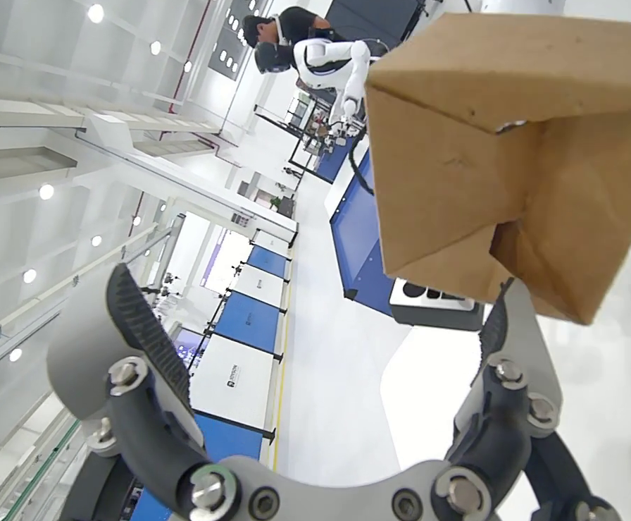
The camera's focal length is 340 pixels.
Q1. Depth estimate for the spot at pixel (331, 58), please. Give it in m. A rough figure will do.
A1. 1.97

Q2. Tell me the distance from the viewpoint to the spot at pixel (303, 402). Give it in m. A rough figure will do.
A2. 3.26

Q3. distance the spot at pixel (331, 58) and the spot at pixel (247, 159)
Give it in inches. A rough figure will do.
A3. 268

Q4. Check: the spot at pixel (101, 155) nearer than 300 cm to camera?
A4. No.

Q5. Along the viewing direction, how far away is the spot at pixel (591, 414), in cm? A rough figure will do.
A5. 29

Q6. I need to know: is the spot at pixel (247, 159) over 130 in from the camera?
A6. Yes.

